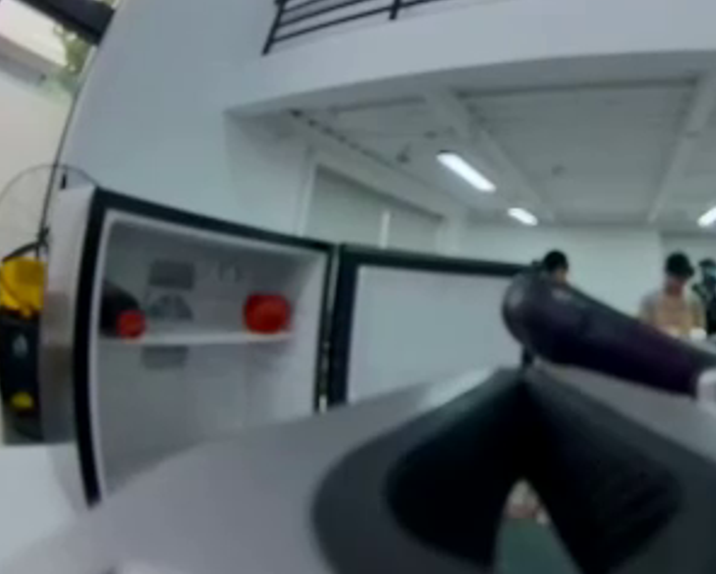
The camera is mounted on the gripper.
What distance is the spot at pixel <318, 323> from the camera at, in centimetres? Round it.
Estimated at 73cm.
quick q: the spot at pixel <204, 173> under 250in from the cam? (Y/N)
Y
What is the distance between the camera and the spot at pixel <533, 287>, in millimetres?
Looks like 175mm.
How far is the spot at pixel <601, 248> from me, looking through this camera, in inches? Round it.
206in, roughly.
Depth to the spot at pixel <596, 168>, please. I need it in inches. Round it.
About 129in from the camera.
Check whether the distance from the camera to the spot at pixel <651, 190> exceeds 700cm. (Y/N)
N
